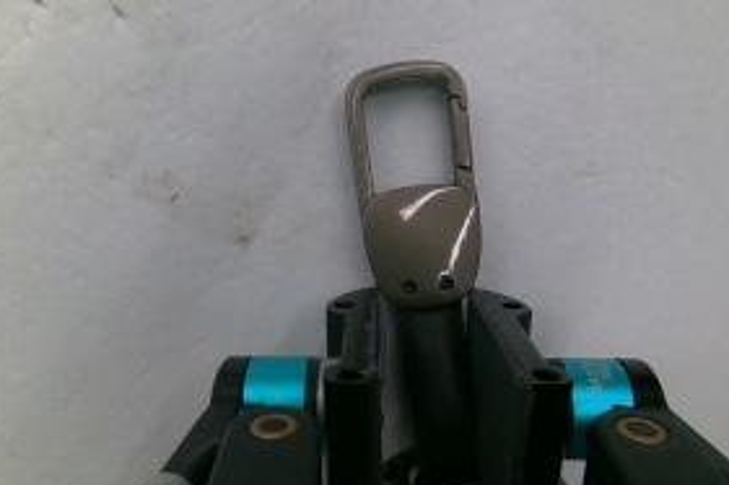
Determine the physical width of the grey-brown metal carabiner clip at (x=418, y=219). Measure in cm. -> Approximately 2.0 centimetres.
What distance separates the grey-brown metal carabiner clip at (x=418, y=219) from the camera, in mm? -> Approximately 86 millimetres.
